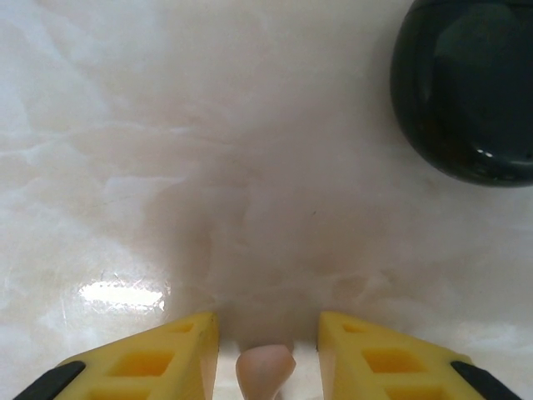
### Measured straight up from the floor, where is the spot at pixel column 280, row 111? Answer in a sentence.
Relative to the floor, the height of the spot at pixel column 280, row 111 is 0.0 inches.

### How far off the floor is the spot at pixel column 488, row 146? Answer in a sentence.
Relative to the floor, the height of the spot at pixel column 488, row 146 is 0.7 inches.

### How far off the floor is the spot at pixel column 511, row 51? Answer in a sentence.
The spot at pixel column 511, row 51 is 0.7 inches above the floor.

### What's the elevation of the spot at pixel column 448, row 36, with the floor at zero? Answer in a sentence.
Relative to the floor, the height of the spot at pixel column 448, row 36 is 0.7 inches.

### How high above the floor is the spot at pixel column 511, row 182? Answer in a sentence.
Relative to the floor, the height of the spot at pixel column 511, row 182 is 0.6 inches.

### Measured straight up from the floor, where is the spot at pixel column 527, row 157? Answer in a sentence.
The spot at pixel column 527, row 157 is 0.7 inches above the floor.

